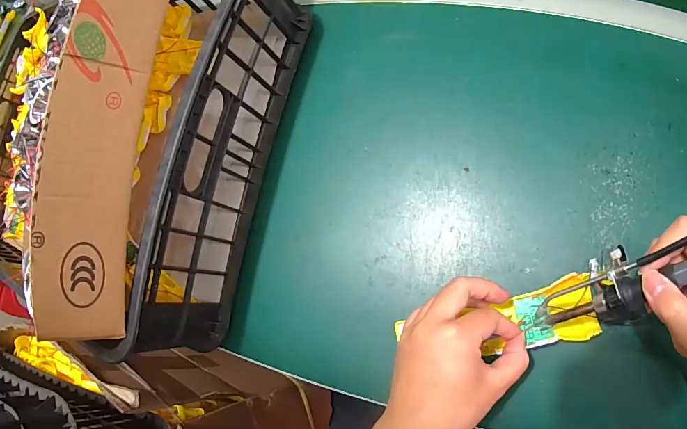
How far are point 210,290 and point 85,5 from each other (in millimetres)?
297

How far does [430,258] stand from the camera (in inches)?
14.15

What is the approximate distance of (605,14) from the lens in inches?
13.28

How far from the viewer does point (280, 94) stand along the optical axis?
43.6 centimetres

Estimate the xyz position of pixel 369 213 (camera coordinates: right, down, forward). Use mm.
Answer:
(23, -1, 387)

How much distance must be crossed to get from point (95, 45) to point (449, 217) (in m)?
0.318

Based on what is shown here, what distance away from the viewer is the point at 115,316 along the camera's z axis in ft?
0.952

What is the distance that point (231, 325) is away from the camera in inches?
16.29

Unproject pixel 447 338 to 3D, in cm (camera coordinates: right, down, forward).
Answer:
(6.3, 7.6, 24.7)

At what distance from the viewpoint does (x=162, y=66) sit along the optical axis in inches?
18.14

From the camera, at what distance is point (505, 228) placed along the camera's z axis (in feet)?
1.117

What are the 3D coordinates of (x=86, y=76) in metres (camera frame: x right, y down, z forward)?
(-0.184, -0.098, 0.251)

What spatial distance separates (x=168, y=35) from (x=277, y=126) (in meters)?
0.203

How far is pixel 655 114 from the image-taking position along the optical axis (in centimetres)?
30.2

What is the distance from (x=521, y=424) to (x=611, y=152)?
0.816ft

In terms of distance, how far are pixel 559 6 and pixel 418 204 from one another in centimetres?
25.4

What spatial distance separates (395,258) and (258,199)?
15.5 centimetres

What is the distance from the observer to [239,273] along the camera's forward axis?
16.56 inches
